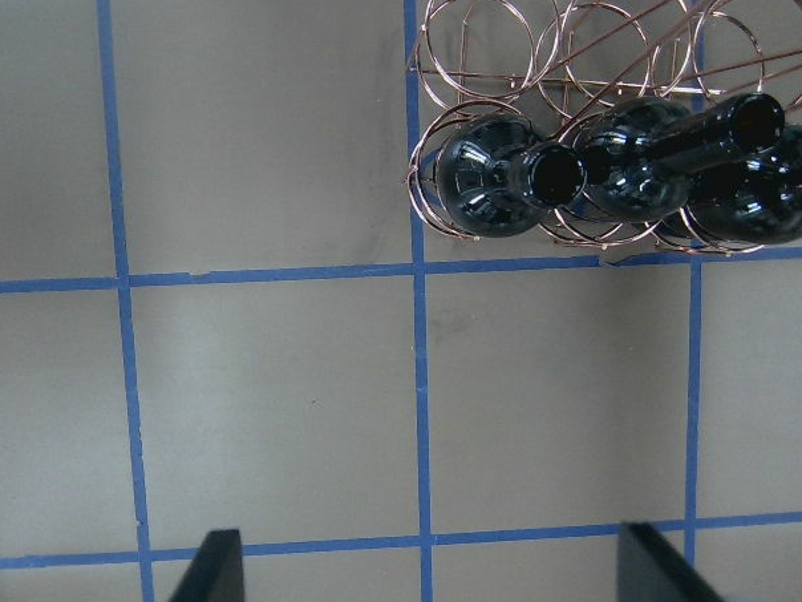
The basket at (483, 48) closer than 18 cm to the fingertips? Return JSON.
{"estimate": false}

